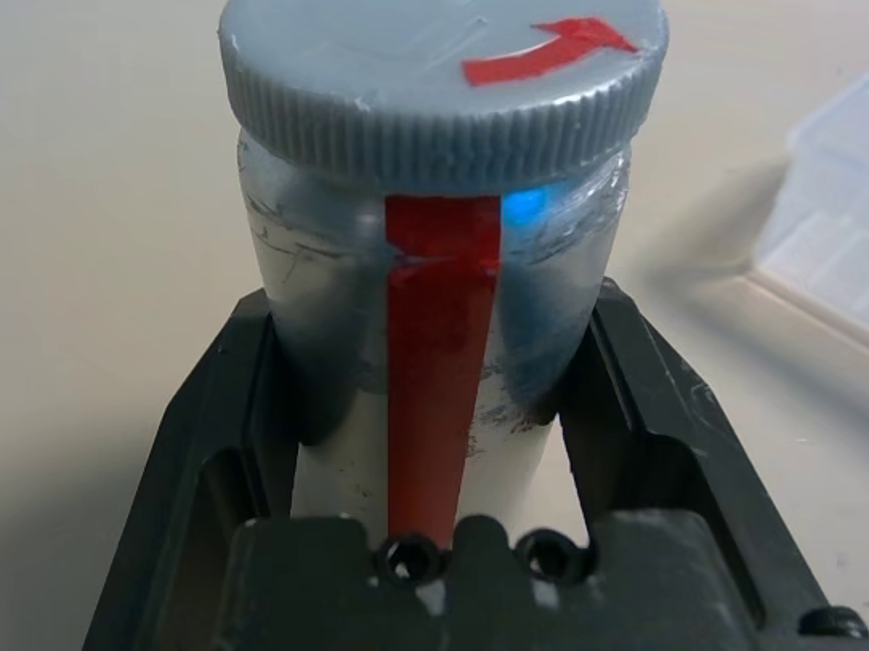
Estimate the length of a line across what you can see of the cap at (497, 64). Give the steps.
Real size ≈ 4.7 cm
Endpoints: (223, 64), (659, 64)
Size in pixels = 659 - 223 = 436 px
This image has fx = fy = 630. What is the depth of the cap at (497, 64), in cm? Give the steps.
Depth = focal length * real size / size in pixels = 630 * 4.7 / 436 = 6.8 cm
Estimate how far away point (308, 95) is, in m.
0.062
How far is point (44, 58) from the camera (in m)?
0.283
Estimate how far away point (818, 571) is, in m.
0.135
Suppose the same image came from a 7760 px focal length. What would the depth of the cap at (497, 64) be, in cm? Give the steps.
Depth = focal length * real size / size in pixels = 7760 * 4.7 / 436 = 83.7 cm
